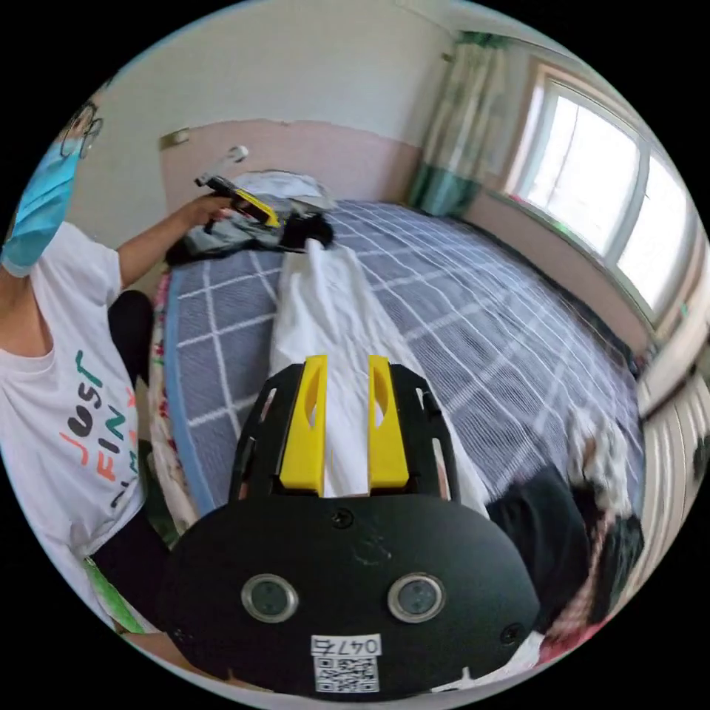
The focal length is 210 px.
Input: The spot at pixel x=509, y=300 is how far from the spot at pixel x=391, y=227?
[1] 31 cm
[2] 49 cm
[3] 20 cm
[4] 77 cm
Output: 4
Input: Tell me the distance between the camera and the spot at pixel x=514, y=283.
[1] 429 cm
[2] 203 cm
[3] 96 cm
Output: 3
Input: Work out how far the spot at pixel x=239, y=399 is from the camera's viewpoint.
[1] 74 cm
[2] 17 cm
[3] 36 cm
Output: 3
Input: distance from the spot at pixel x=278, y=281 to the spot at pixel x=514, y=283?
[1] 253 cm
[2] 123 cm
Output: 2
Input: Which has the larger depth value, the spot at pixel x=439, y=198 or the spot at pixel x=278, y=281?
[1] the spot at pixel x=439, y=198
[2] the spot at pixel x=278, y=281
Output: 1
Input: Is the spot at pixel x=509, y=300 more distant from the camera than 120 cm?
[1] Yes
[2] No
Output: 2
